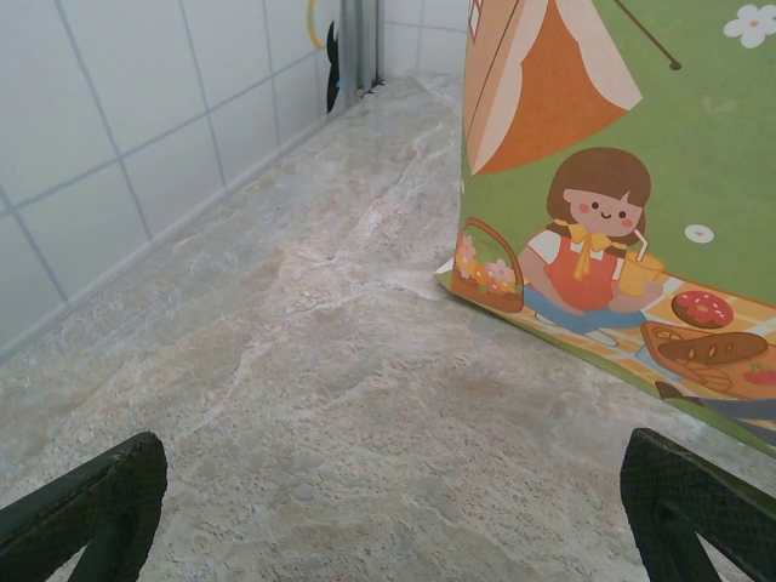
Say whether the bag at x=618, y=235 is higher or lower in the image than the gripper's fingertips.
higher
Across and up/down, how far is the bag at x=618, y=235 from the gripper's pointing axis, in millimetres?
right 67 mm / up 24 mm
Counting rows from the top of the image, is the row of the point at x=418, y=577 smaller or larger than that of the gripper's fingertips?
larger
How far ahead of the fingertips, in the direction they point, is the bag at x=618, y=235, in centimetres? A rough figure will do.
6 cm
